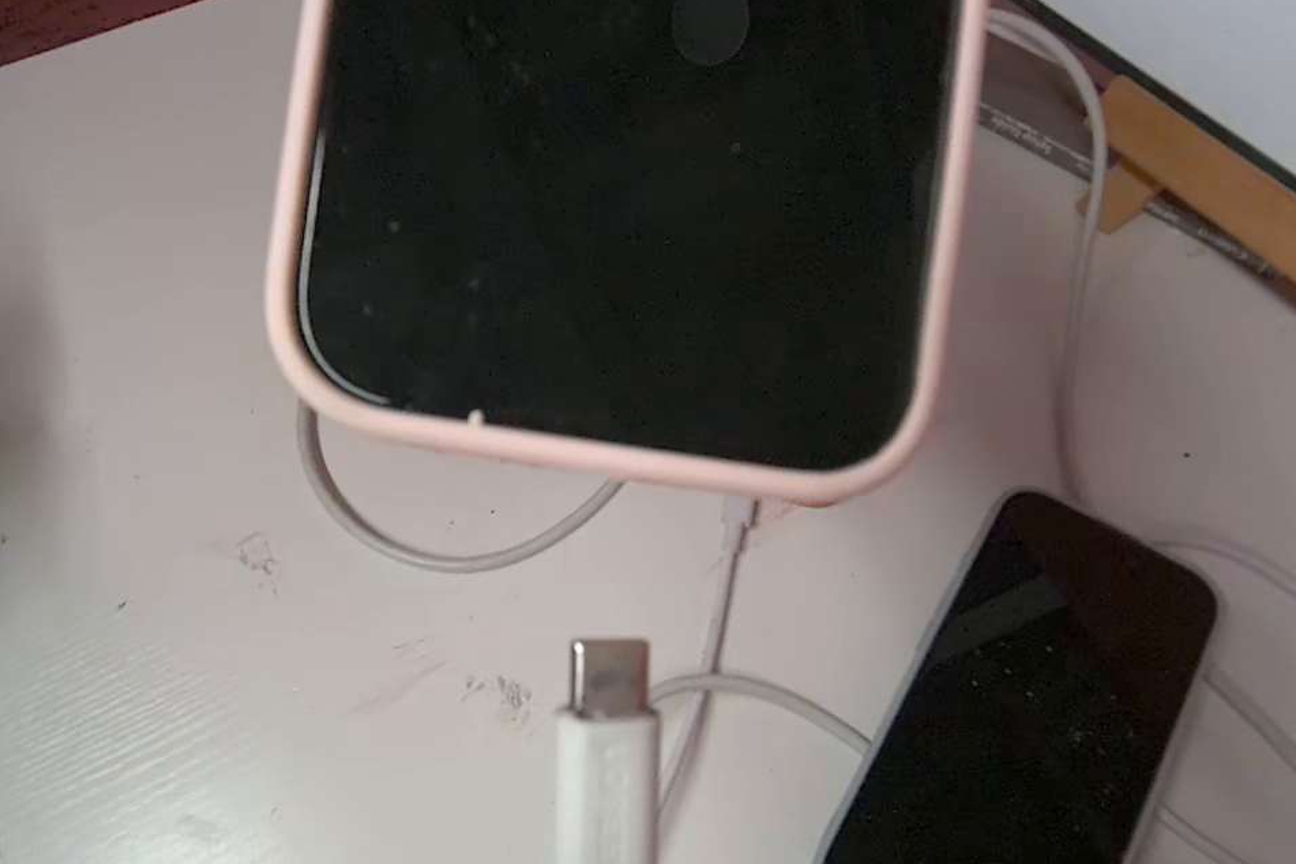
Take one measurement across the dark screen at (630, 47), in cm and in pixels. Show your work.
Actual size ≈ 7.0 cm
Endpoints: (304, 3), (975, 94)
Size in the image = √((975 − 304)² + (94 − 3)²) = 677 px
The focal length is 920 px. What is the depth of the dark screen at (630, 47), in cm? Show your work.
Depth = focal length × actual size ÷ size in the image = 920 × 7.0 ÷ 677 = 9.5 cm
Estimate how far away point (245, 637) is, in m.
0.33
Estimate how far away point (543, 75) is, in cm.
9.5
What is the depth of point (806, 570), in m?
0.33
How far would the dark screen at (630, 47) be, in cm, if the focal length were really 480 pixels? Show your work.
Depth = focal length × actual size ÷ size in the image = 480 × 7.0 ÷ 677 = 5.0 cm
